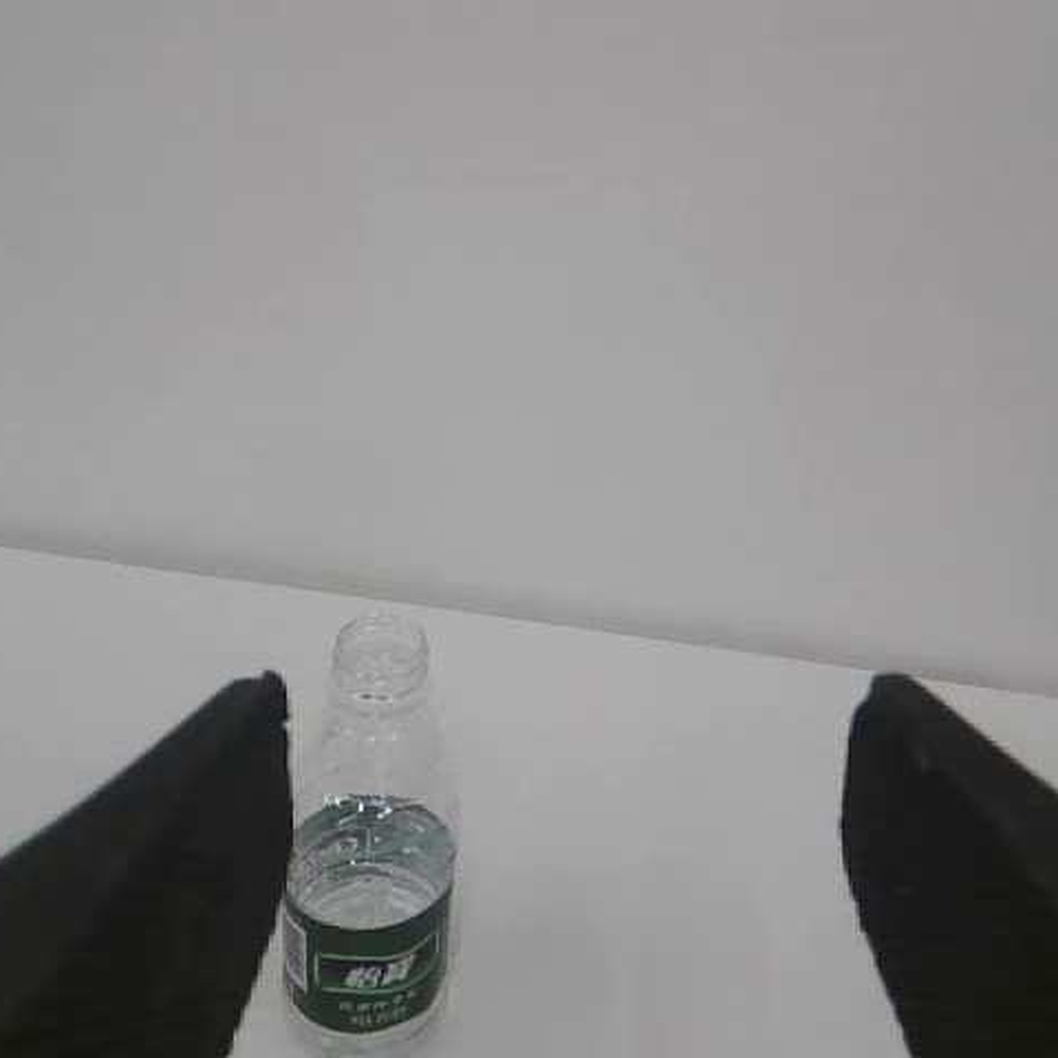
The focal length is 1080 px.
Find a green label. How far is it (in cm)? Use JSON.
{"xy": [351, 979], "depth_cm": 36.9}
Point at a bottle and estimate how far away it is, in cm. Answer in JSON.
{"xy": [364, 915], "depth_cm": 35.9}
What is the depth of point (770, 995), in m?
0.445
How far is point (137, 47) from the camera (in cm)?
52.3
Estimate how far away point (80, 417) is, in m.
0.637
